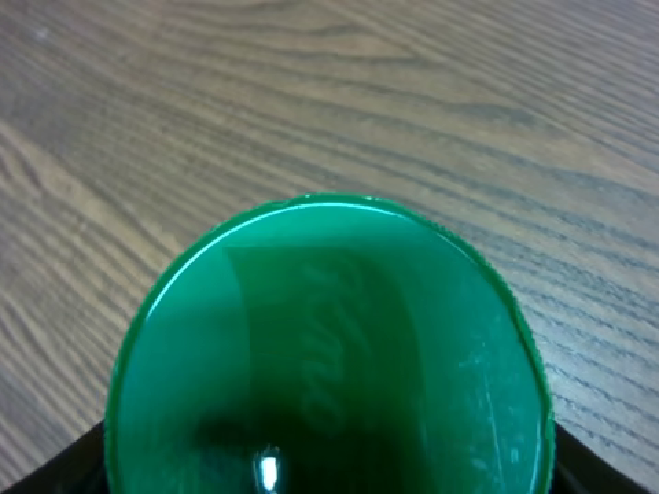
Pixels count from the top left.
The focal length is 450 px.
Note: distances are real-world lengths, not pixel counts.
The distance from pixel (567, 309) to pixel (228, 281) is 0.13 meters.
Of pixel (228, 281) and pixel (47, 295), the one nearer the lens is pixel (228, 281).
The direct distance between pixel (283, 250) and pixel (47, 295) works out to 0.14 meters.
In camera coordinates, pixel (567, 309) has a depth of 0.15 meters.
Pixel (283, 250) lies at roughly 0.07 meters from the camera.
The z-distance from the camera to pixel (588, 434) is 0.14 meters.
Depth-wise, of pixel (640, 373) and pixel (254, 343), the nearer is pixel (254, 343).
